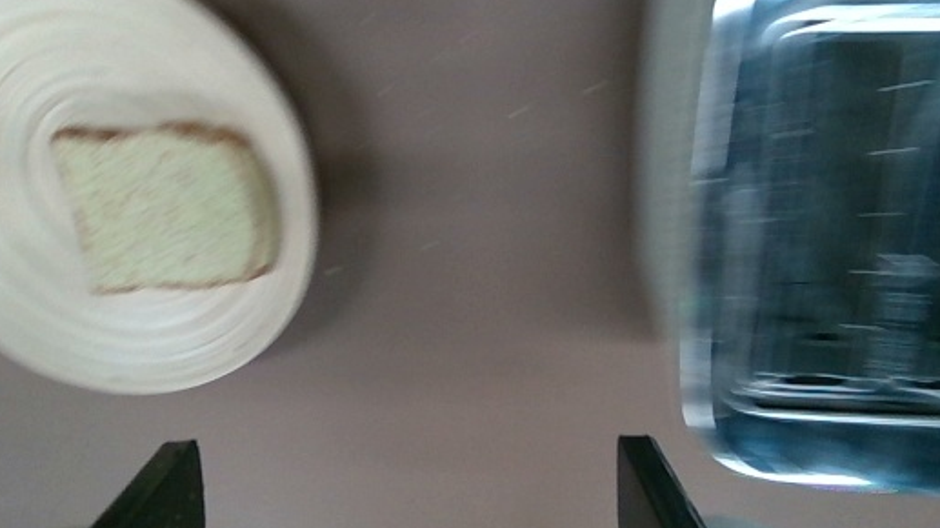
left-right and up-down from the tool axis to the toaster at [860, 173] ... right: 16.1 cm / up: 5.6 cm
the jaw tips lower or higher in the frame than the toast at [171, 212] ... lower
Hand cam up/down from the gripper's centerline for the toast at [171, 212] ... up
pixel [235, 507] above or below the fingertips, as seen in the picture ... below
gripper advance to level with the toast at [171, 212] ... 31.8 cm
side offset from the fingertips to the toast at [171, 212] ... left: 18.0 cm
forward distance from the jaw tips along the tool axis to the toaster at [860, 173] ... 10.1 cm
